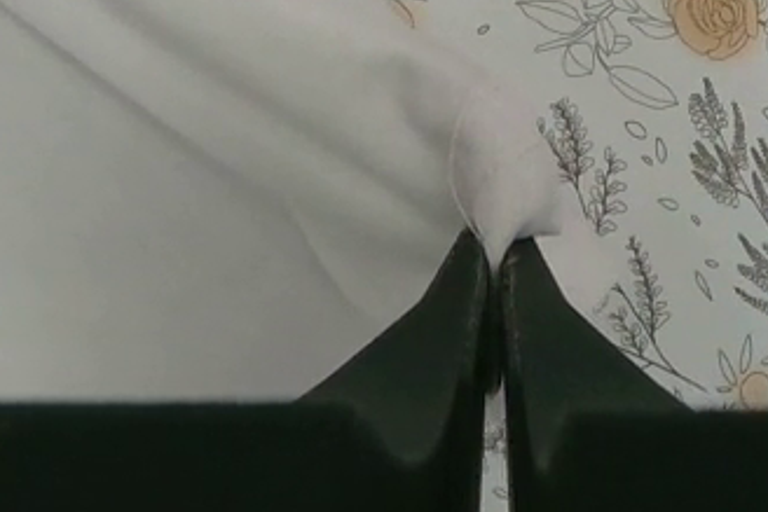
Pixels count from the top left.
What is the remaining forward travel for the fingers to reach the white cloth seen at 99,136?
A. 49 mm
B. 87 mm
A

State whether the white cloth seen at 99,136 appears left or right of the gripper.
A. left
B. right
A

